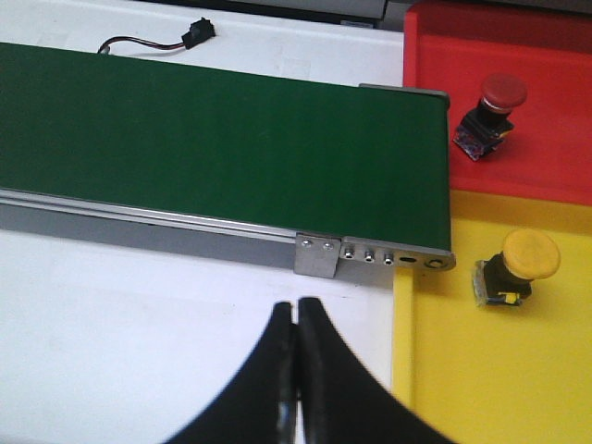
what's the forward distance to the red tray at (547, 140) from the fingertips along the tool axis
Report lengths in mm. Something like 351 millimetres.
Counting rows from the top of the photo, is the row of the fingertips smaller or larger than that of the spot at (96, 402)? The row number is smaller for the fingertips.
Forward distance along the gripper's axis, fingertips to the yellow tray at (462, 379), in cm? Estimated 17.0 centimetres.
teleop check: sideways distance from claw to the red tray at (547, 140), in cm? From here, 25.2 centimetres right.
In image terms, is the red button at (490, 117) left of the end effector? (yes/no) No.
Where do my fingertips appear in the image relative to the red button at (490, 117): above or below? In the image, the fingertips are below the red button at (490, 117).
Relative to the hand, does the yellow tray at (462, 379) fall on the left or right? The yellow tray at (462, 379)? right.
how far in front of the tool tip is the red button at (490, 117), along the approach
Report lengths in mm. I'd say 302 millimetres.
